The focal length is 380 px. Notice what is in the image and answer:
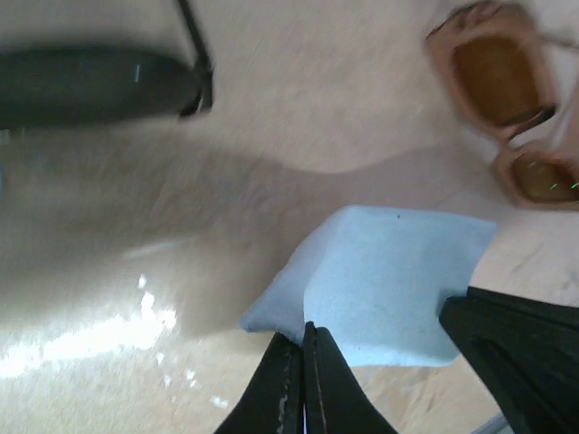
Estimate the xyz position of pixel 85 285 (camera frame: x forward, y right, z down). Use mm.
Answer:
(118, -63, 21)

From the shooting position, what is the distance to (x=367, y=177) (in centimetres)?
17.0

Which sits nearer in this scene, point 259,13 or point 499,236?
point 259,13

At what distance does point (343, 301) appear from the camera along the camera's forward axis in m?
0.152

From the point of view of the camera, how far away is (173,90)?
115 mm

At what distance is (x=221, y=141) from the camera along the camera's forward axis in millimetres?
132

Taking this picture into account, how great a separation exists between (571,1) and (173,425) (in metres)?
0.321

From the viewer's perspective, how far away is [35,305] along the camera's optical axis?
0.367ft

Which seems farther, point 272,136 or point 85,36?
point 272,136

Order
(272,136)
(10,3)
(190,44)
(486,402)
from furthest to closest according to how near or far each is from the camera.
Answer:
(486,402)
(272,136)
(190,44)
(10,3)

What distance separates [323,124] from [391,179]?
0.048 metres

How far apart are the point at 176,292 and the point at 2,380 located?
5.3 centimetres

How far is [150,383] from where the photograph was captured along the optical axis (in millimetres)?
135

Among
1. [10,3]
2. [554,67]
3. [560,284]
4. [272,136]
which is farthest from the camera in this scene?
[560,284]

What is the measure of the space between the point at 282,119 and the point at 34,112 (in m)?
0.078

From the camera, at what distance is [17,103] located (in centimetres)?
9.5

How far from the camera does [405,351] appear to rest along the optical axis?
155 mm

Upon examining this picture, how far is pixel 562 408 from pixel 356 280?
0.082m

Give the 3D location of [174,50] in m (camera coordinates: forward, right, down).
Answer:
(0.118, -0.036, -0.052)

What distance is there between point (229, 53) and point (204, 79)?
0.013m

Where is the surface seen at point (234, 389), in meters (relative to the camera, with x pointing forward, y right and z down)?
(0.154, -0.022, 0.070)

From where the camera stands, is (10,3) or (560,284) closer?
(10,3)

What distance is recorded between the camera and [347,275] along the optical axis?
15.2cm
